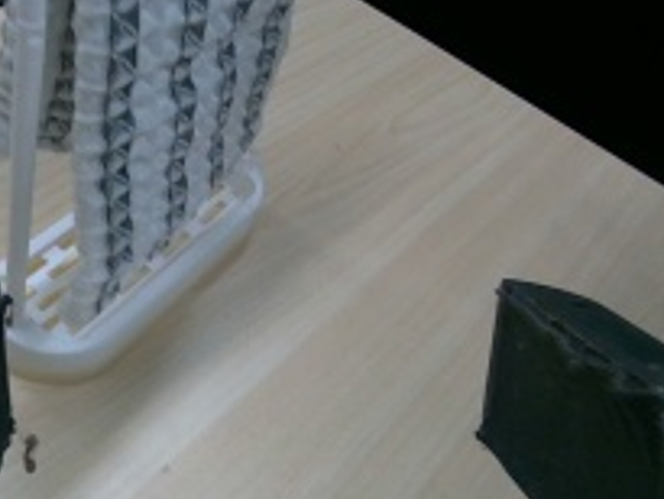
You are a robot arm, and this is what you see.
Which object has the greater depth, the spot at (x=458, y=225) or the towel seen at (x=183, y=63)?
the spot at (x=458, y=225)
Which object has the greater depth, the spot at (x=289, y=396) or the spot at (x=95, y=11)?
the spot at (x=289, y=396)
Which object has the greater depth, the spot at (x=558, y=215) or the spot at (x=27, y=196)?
the spot at (x=558, y=215)
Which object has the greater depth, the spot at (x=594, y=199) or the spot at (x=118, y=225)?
the spot at (x=594, y=199)
